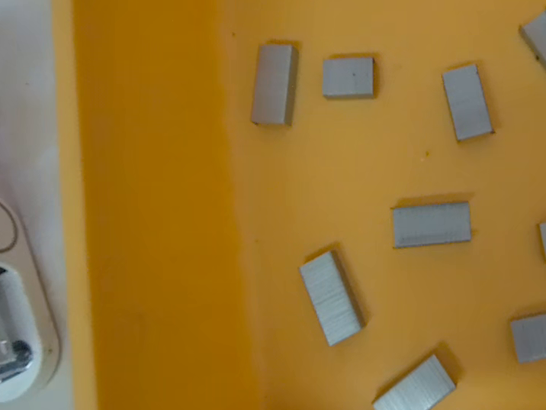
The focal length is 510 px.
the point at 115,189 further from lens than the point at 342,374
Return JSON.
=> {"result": false}
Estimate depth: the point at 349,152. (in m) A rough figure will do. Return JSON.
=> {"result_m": 0.18}
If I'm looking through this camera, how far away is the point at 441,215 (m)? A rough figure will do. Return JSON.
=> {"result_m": 0.17}
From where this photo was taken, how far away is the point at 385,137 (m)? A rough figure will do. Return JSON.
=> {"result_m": 0.18}
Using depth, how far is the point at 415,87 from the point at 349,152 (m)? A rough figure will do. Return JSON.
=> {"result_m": 0.03}
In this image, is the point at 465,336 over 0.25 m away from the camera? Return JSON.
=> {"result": false}
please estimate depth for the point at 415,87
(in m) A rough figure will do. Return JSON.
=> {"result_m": 0.18}
